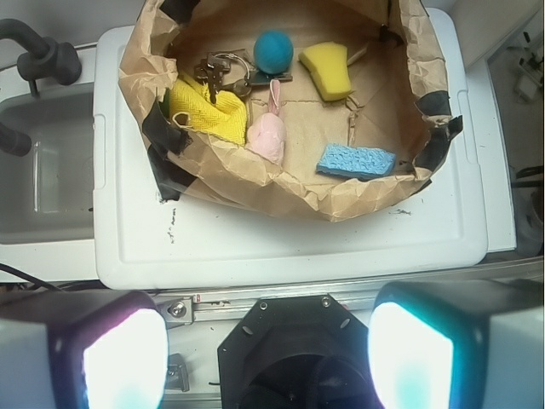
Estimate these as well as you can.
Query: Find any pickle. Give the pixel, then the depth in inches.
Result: I don't see any pickle in this image.
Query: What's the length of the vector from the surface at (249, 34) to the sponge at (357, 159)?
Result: Approx. 7.6in.
